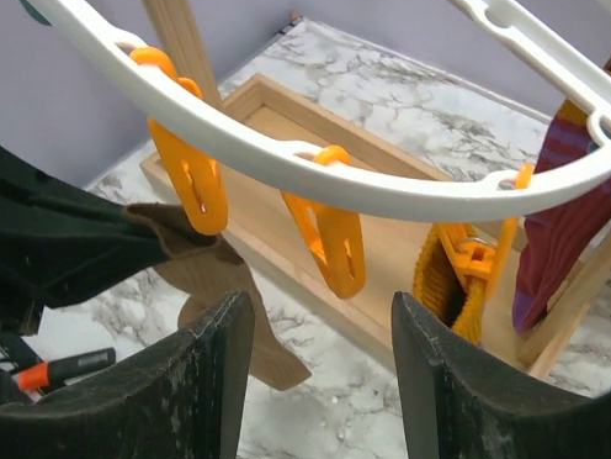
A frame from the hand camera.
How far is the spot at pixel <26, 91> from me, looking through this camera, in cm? 64.8 centimeters
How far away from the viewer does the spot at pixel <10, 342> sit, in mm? 608 millimeters
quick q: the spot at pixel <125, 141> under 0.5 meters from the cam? no
